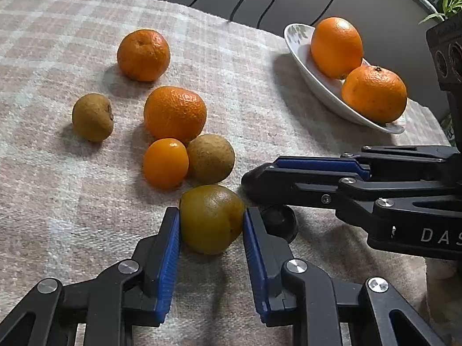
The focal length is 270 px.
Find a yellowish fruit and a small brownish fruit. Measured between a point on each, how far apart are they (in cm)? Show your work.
Yellowish fruit: pixel (211, 211), depth ≈ 11.1 cm
Small brownish fruit: pixel (91, 116), depth ≈ 13.3 cm
Difference in the image plane ≈ 7.7 cm
Depth difference = 13.3 - 11.1 = 2.2 cm
Straight-line distance = sqrt(difference in the image plane^2 + depth difference^2) = sqrt(7.7^2 + 2.2^2) = 8.0 cm
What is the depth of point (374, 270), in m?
0.15
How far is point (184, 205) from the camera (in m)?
0.12
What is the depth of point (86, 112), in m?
0.13
